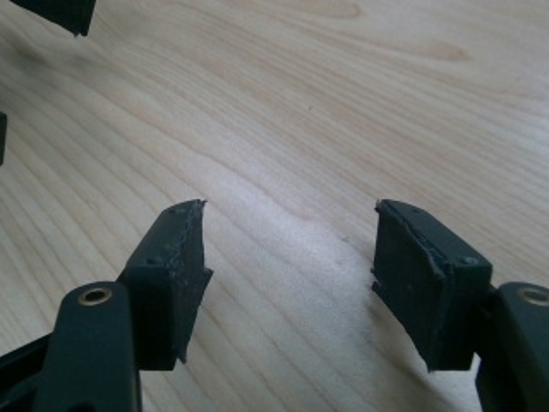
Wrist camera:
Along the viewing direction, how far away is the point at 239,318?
It's 10.9 cm away.
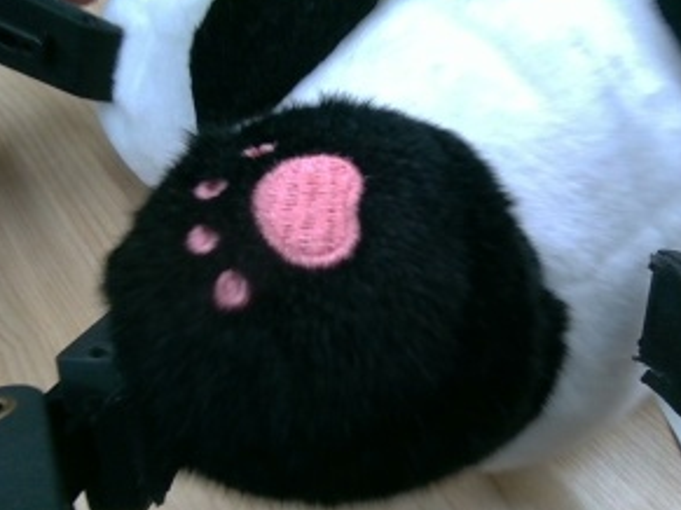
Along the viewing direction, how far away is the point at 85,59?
It's 15.4 cm away.
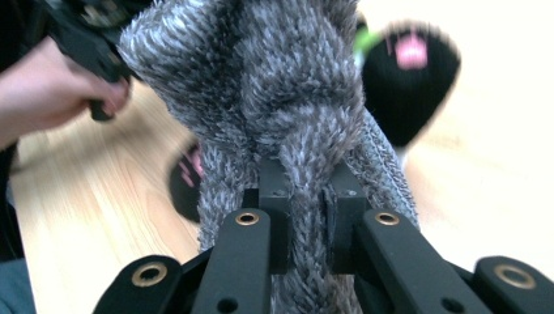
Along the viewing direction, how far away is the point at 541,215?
It's 18.7 cm away.
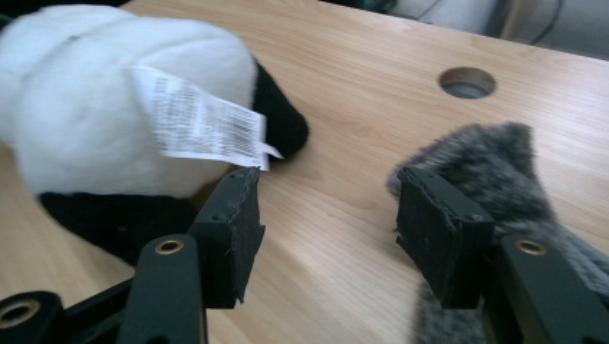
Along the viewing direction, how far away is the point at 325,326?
It's 17.2 cm away.
